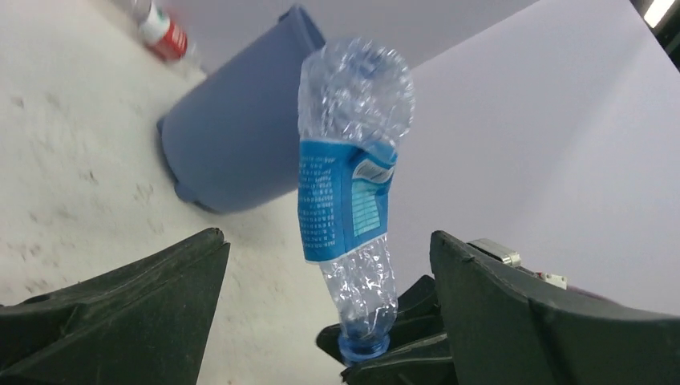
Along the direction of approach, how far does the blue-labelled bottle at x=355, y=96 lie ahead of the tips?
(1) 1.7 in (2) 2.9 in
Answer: (2) 2.9 in
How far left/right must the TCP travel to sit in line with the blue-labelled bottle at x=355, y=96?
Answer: right by 0.5 in
